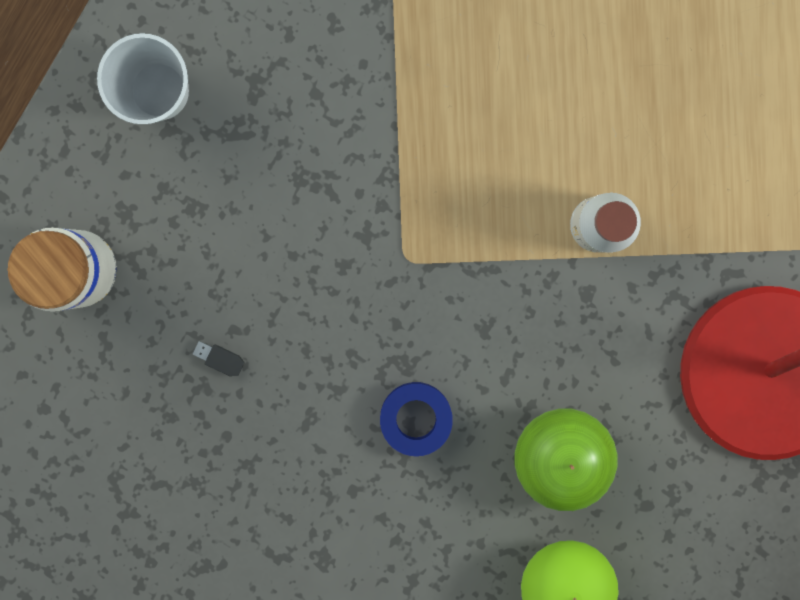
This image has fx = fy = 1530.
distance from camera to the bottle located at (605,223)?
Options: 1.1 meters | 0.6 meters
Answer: 1.1 meters
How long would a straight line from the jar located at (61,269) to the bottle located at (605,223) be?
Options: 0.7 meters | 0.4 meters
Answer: 0.4 meters
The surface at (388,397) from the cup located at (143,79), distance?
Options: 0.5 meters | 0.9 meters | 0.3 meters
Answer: 0.3 meters
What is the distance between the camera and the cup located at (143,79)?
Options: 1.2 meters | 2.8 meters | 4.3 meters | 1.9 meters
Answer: 1.2 meters
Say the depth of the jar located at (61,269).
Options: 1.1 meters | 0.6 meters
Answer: 1.1 meters
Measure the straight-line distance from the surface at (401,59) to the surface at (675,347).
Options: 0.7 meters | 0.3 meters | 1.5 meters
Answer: 0.3 meters
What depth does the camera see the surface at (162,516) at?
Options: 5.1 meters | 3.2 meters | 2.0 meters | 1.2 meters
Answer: 1.2 meters
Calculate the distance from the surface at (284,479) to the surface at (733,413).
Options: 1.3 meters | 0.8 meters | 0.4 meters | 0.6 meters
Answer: 0.4 meters
